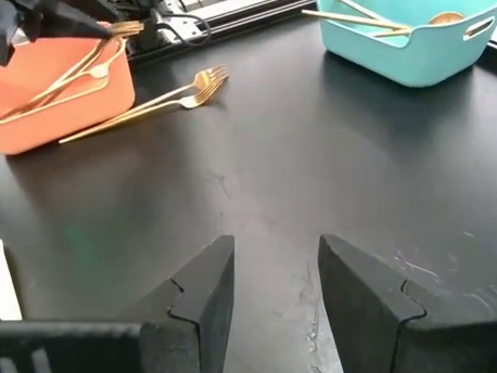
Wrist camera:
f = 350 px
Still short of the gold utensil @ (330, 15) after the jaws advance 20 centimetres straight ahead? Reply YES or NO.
YES

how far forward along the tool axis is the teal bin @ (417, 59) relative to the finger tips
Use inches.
12.3 inches

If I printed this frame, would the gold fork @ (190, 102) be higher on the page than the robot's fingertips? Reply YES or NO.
YES

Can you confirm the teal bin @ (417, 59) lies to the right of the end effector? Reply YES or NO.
YES

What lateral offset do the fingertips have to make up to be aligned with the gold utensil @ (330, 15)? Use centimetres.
Right: 10.1 centimetres

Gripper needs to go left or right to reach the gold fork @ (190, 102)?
Left

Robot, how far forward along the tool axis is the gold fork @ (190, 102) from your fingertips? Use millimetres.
374 millimetres

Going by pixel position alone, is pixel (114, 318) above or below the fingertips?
Below

